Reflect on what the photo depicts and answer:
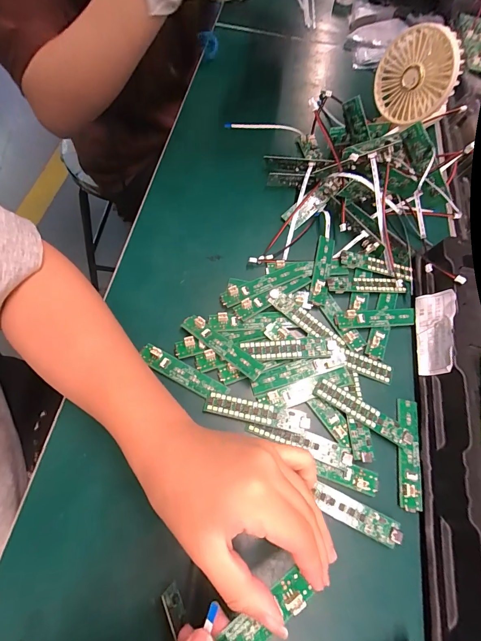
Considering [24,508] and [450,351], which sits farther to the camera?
[450,351]

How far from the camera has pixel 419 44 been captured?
13.12 inches

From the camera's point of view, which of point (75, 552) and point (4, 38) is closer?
point (75, 552)

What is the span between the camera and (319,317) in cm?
30.6

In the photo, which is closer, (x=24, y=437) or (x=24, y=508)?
(x=24, y=508)

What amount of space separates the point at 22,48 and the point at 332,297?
0.392 meters

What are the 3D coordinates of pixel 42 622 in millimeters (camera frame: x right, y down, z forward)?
(-126, 192, 206)

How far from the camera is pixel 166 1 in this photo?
26.0cm

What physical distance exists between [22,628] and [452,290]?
401 millimetres

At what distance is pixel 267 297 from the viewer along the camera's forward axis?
0.998ft

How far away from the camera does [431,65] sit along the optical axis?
33.1cm

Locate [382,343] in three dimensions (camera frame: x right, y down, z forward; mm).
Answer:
(130, 21, 296)

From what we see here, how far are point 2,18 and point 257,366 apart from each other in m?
0.407

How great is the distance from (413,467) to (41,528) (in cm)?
27.9

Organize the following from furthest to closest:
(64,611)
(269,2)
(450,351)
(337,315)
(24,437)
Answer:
(269,2) > (24,437) > (337,315) > (450,351) > (64,611)

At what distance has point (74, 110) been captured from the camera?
0.363m

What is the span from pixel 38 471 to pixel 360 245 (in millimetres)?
348

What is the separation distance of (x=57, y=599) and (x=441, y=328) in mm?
350

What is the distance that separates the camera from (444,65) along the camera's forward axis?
12.72 inches

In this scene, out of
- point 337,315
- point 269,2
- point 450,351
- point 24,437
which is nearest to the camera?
point 450,351

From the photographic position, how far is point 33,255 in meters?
0.241

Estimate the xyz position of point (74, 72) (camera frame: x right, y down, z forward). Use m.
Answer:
(-0.163, -0.243, 0.317)

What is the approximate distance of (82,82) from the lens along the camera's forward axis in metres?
0.328
